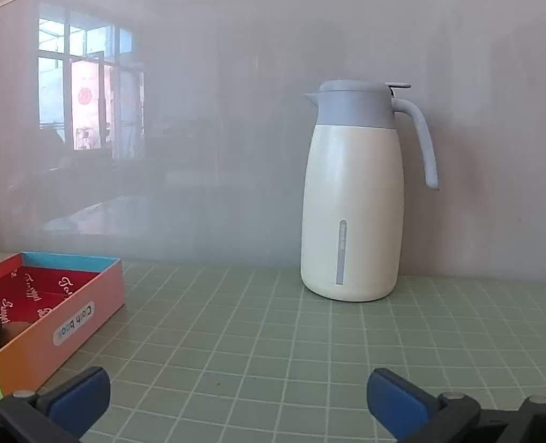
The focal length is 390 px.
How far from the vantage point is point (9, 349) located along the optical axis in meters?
0.26

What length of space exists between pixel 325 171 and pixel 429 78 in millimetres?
247

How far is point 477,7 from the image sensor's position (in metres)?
0.51

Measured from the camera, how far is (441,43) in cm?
53.4

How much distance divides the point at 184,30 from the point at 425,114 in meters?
0.40

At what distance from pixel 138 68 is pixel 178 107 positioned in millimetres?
105

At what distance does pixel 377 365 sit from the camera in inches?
14.10

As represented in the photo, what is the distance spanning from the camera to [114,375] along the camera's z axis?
329 millimetres

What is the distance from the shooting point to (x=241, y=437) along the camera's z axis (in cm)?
26.1

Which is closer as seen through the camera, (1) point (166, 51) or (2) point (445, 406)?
(2) point (445, 406)

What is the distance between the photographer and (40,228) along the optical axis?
0.71 meters

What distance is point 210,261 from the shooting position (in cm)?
66.2

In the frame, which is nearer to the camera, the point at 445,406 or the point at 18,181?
the point at 445,406

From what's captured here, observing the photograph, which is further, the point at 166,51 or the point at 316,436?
the point at 166,51

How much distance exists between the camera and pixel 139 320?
439 millimetres

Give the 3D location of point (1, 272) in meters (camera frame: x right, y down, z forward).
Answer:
(-0.364, 0.058, 0.446)

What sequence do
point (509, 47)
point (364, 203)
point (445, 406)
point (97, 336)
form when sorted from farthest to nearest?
point (509, 47) → point (364, 203) → point (97, 336) → point (445, 406)

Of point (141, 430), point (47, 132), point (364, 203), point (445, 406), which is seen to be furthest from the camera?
point (47, 132)

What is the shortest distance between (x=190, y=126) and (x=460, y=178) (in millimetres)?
431

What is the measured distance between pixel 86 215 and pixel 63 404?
0.67 metres

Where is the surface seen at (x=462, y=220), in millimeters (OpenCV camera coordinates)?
(299, -9, 581)

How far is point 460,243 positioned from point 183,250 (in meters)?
0.46

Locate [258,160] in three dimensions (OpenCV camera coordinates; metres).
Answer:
(-0.022, -0.095, 0.618)
